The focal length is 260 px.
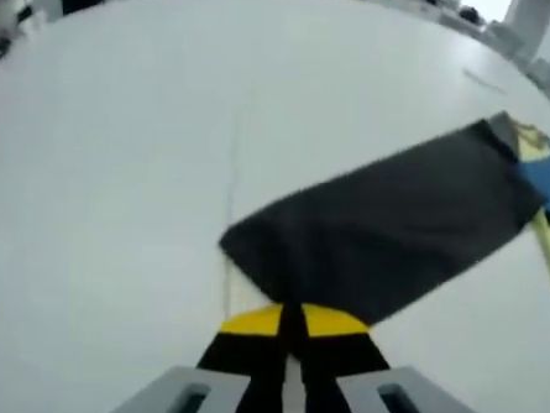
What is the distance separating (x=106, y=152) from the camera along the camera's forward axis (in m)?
0.17

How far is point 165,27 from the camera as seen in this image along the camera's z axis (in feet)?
1.15

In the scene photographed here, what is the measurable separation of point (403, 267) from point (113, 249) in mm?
171

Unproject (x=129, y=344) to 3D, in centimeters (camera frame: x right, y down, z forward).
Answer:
(-7.4, 7.0, 10.4)

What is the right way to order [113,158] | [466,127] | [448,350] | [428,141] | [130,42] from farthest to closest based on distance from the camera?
[130,42], [466,127], [428,141], [113,158], [448,350]

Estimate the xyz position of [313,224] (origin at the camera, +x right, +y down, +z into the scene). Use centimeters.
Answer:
(2.2, 1.0, 15.1)

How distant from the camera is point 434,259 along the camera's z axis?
5.62 inches

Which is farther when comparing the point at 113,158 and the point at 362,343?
the point at 113,158

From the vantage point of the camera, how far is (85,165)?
0.17m

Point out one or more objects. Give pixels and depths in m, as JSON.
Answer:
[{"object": "dark sleeve", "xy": [387, 229], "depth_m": 0.153}]

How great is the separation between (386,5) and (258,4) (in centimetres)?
196.6

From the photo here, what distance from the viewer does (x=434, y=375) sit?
0.335 ft

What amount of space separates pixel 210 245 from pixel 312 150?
102mm

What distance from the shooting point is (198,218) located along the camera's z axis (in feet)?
0.49

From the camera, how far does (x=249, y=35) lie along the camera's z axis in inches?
12.90

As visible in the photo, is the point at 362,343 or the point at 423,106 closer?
the point at 362,343

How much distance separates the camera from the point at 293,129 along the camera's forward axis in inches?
7.98

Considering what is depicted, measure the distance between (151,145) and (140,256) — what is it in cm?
9.1
